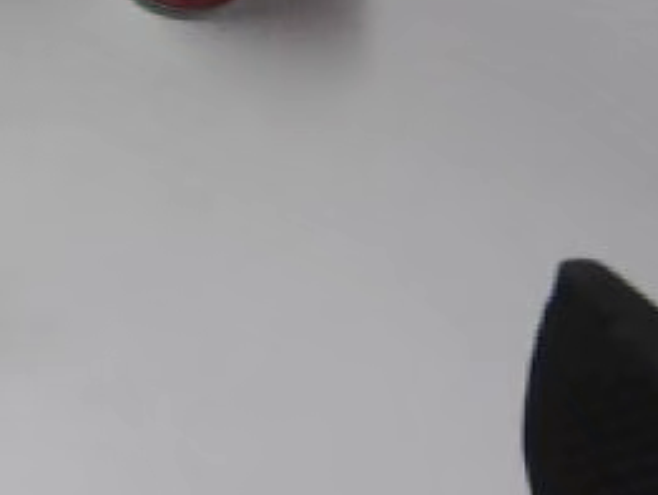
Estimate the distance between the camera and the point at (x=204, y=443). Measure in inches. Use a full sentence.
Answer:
In this image, the depth of the point at (x=204, y=443) is roughly 12.8 inches.
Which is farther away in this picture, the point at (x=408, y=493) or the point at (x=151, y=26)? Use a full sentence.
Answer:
Of the point at (x=408, y=493) and the point at (x=151, y=26), the more remote from the camera is the point at (x=151, y=26).
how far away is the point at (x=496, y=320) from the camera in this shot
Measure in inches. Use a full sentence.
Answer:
In camera coordinates, the point at (x=496, y=320) has a depth of 13.9 inches.
